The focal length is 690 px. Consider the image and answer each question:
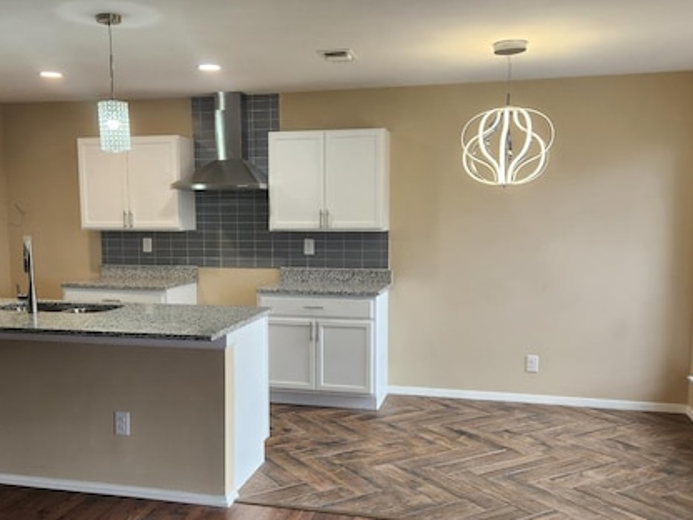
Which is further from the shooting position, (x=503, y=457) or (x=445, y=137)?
(x=445, y=137)

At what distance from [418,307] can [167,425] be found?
2.56 metres

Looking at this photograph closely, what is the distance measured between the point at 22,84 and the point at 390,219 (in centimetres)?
287

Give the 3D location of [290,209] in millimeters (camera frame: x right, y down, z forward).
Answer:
(-423, -377, 5226)

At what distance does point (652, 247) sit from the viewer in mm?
5011

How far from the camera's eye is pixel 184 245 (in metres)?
5.68

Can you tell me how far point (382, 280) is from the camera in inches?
209

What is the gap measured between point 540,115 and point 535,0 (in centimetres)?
196

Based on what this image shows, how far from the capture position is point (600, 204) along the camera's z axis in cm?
507

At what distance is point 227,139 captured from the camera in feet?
17.7

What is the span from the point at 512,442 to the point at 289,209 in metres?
2.29

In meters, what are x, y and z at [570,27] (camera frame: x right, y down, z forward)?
(1.12, -1.16, 3.67)

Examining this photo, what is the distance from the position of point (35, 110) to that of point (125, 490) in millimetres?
3788

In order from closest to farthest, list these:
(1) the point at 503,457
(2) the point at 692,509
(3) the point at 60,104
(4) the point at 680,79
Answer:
(2) the point at 692,509 → (1) the point at 503,457 → (4) the point at 680,79 → (3) the point at 60,104

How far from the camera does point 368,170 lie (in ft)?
16.6

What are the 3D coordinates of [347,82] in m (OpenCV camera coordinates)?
(0.00, -1.26, 5.06)

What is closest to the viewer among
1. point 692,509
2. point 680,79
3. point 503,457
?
point 692,509

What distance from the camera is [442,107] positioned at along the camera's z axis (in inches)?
206

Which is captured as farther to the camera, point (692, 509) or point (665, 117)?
point (665, 117)

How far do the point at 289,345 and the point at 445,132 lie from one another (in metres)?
1.94

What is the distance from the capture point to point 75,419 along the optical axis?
3.37 metres

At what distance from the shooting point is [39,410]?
3.41 m
